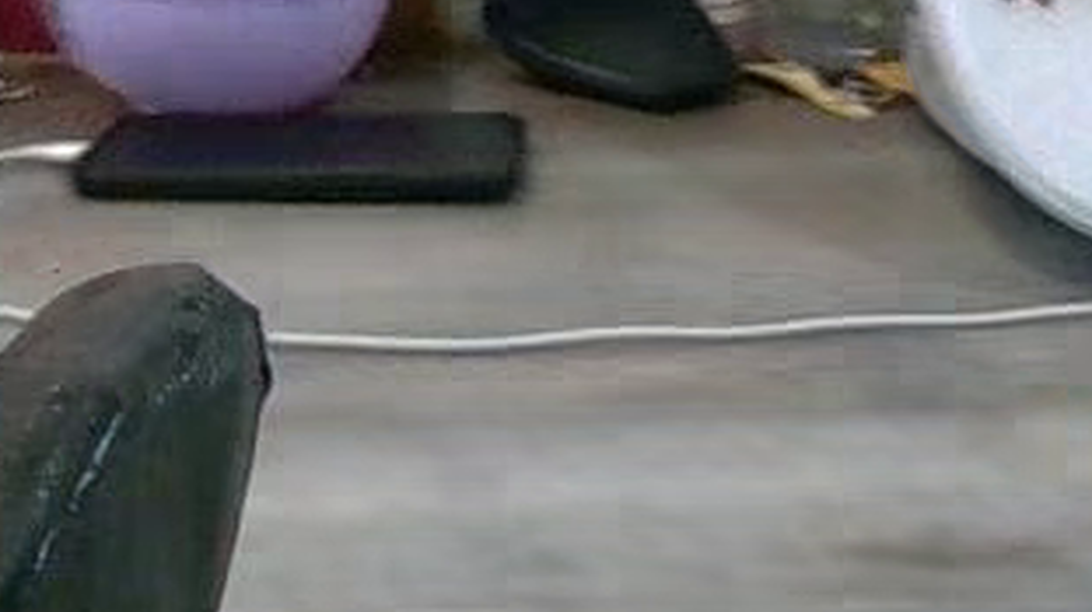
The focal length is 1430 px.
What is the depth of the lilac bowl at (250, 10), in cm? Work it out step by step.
Real span ≈ 12.1 cm
Endpoints: (43, 10), (383, 10)
Apparent span = 383 - 43 = 340 px
Depth = focal length * real span / apparent span = 1430 * 12.1 / 340 = 50.9 cm
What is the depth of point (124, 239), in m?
0.446
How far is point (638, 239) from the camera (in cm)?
45.7
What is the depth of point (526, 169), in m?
0.515
